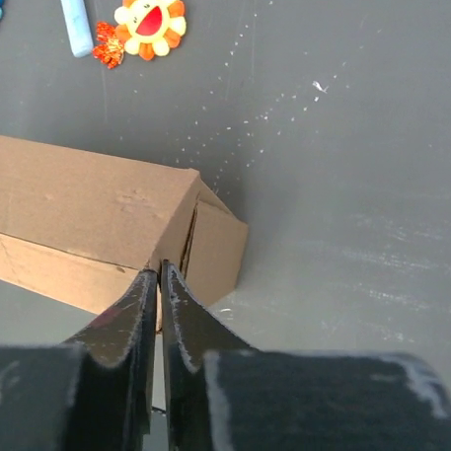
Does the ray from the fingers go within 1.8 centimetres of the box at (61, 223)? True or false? False
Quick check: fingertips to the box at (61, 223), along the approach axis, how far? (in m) 0.023 metres
